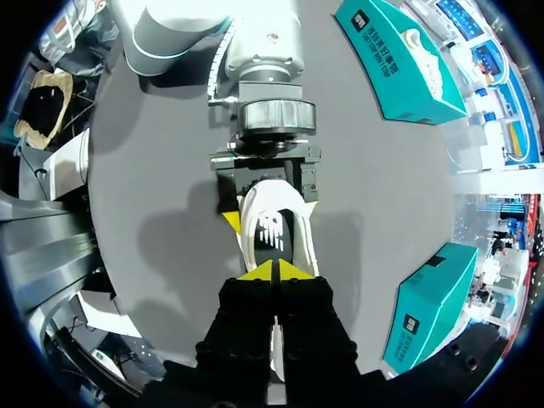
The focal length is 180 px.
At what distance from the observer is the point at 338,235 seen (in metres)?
0.293

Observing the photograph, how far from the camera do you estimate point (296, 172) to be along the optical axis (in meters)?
0.238

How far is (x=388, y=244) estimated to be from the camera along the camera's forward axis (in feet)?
1.047

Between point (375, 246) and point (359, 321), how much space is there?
0.193 meters

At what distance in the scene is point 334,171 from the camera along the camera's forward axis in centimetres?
29.1

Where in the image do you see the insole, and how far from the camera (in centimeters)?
[272,231], 22.8 centimeters

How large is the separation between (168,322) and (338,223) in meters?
0.364

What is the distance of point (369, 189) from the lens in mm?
307

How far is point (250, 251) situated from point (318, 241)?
0.470ft

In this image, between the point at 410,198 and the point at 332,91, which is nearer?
the point at 332,91

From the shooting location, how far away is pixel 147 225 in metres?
0.228

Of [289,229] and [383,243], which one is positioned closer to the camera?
[289,229]

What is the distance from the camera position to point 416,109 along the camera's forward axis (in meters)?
0.246

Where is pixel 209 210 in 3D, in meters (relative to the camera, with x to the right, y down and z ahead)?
(-0.096, 0.021, 0.250)

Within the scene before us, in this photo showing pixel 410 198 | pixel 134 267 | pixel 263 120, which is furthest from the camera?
pixel 410 198

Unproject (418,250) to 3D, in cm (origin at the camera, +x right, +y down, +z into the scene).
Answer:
(37.2, 14.3, 34.6)

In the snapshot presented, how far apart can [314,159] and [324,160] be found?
0.275 ft

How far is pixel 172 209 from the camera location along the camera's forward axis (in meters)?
0.238
